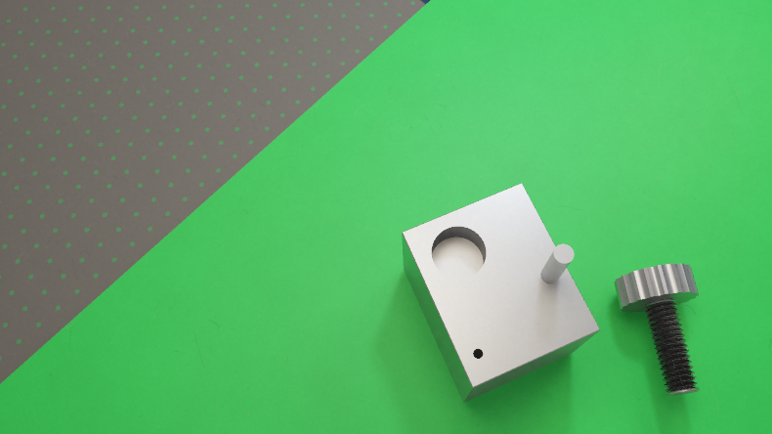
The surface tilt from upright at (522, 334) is 90°.
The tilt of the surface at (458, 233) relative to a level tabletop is 89°.
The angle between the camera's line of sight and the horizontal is 70°.
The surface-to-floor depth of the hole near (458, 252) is 2.0 centimetres.
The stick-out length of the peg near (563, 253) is 4.0 centimetres.
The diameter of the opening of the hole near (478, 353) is 0.5 centimetres.
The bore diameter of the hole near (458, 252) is 3.1 centimetres.
